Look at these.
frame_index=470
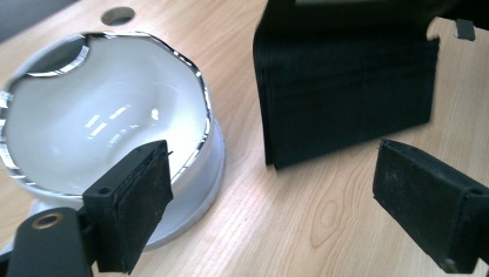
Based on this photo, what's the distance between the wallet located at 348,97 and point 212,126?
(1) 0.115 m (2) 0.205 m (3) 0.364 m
(1)
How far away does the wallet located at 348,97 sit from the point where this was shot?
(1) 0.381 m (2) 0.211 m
(2)
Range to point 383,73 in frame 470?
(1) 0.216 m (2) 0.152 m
(1)
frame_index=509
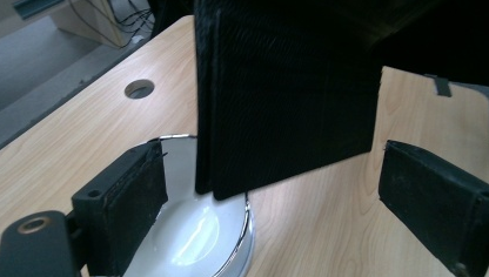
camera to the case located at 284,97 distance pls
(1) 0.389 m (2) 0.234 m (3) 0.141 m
(3)
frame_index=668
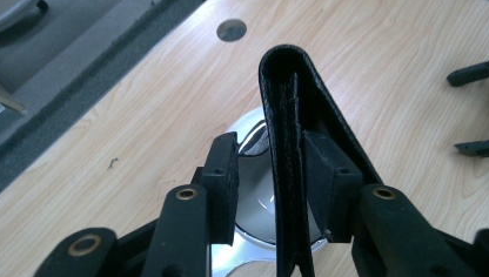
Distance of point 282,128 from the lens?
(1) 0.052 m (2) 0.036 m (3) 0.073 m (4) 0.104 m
(4)
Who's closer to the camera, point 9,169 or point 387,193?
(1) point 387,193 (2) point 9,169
(1)
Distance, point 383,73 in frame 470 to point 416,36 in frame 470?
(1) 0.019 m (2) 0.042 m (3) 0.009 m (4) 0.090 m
(2)
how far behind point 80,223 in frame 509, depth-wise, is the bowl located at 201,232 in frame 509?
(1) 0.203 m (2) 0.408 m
(1)
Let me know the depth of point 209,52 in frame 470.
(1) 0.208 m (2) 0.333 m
(2)
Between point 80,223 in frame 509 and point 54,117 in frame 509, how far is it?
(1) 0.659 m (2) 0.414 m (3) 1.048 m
(2)
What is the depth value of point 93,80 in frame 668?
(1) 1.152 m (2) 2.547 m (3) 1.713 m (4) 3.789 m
(1)
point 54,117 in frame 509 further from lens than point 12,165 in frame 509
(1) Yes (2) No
(1)
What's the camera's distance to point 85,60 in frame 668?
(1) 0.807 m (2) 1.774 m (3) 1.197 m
(3)
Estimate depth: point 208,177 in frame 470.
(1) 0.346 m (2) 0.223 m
(2)
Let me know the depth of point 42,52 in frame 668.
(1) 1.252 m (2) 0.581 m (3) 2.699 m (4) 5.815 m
(1)
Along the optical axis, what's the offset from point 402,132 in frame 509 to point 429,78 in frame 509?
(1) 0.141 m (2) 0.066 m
(2)
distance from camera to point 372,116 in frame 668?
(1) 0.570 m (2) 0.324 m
(2)
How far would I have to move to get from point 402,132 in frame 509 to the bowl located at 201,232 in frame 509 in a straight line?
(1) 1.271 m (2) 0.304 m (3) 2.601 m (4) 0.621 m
(2)
